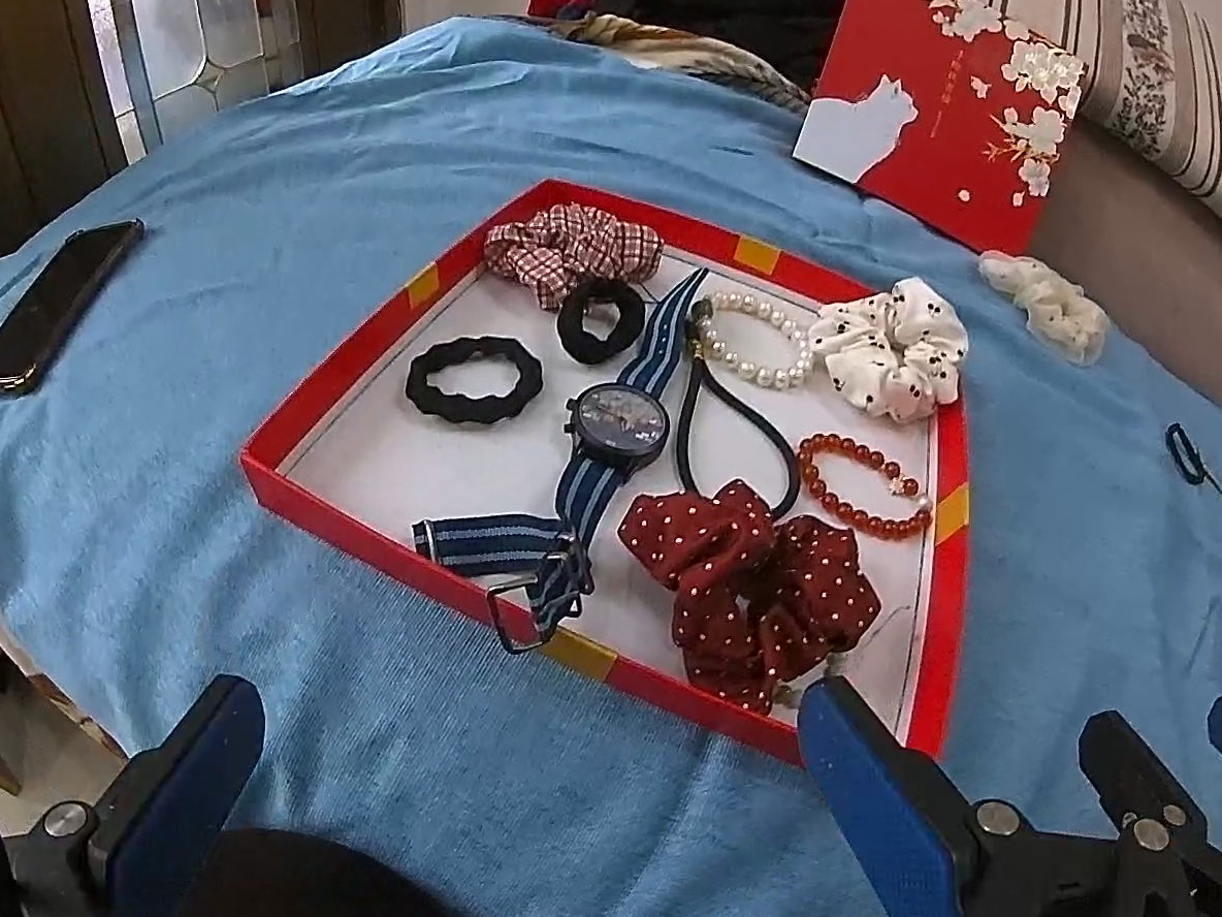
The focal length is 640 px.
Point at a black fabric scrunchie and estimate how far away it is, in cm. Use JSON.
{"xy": [454, 409], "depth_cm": 25.1}
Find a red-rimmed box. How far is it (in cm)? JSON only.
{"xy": [317, 400], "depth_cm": 24.6}
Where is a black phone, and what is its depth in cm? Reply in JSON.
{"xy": [12, 362], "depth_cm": 28.2}
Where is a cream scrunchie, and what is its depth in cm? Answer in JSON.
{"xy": [890, 348], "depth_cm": 27.3}
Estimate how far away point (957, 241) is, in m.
0.44
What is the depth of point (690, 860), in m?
0.17
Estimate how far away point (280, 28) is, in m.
0.77
